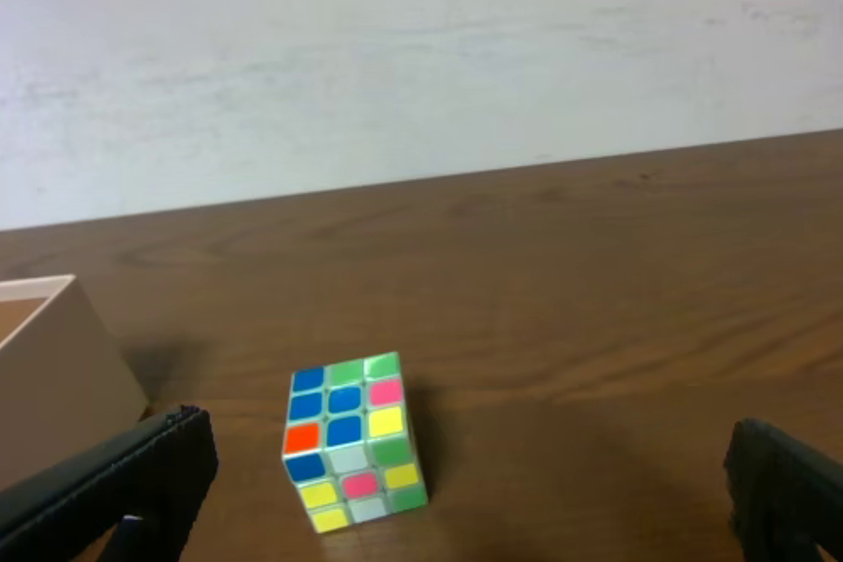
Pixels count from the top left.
A gripper closing on the bright puzzle cube needs an opening of about 5.5 centimetres.
The camera is separated from the bright puzzle cube by 24.0 centimetres.
